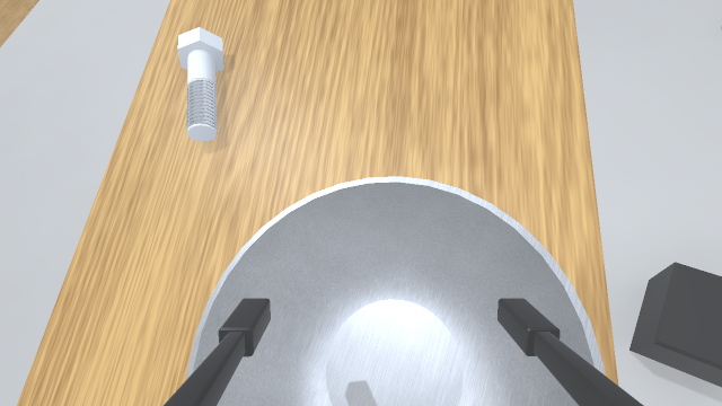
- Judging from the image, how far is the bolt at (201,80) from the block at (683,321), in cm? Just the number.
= 30.0
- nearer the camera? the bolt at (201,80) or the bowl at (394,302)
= bowl
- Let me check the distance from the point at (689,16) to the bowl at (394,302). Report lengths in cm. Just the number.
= 23.2
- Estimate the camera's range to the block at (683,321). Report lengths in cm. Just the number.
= 15.2
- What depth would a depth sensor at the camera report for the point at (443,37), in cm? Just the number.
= 27.8
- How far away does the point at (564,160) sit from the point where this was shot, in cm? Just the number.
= 22.2
